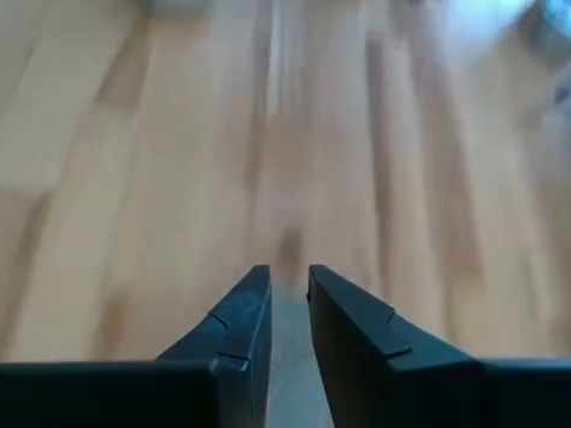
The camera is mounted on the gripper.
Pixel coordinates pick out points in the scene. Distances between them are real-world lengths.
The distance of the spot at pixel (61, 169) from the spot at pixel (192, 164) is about 8.4 cm.
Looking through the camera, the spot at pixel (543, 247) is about 32.2 cm away.
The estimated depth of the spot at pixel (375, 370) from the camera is 6.2 cm.
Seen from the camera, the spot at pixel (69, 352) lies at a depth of 20.2 cm.
